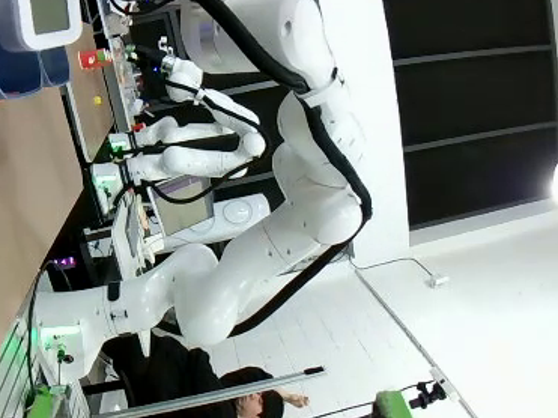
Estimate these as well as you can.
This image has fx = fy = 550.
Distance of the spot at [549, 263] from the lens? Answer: 3425 mm.
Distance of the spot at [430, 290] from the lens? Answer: 3484 mm.
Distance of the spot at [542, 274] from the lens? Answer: 3348 mm.
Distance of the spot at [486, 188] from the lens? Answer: 4157 mm.
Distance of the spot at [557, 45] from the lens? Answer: 3852 mm.
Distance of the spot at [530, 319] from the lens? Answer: 2990 mm.
